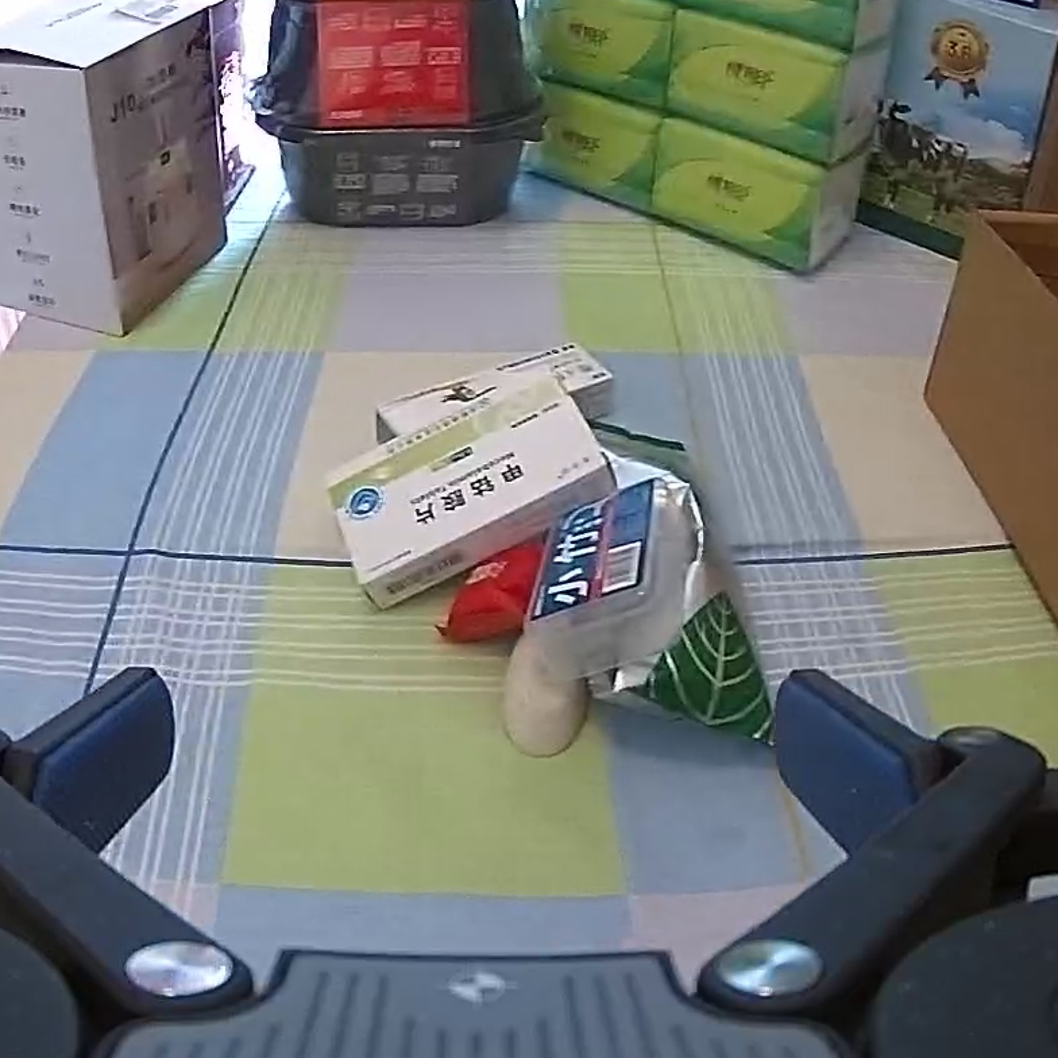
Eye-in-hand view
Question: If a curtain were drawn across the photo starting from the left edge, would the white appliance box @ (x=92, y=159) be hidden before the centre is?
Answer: yes

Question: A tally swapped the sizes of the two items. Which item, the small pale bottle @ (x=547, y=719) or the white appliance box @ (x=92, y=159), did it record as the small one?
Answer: the white appliance box

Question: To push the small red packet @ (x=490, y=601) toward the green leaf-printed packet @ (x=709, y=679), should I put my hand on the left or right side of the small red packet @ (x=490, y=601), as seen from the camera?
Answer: left

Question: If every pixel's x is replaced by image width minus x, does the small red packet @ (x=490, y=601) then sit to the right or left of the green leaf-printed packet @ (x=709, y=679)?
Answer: right

